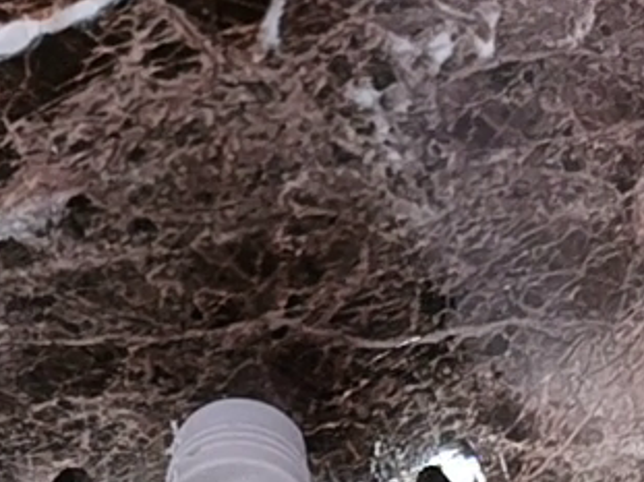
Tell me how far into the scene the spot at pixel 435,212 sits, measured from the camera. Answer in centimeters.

11.9 cm

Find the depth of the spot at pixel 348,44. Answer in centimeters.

11.2 cm

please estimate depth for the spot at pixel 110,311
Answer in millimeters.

117 mm

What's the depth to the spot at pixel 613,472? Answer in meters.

0.133 m

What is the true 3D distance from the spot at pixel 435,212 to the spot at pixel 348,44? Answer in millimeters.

31 mm

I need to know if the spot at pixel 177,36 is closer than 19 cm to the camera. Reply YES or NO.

YES

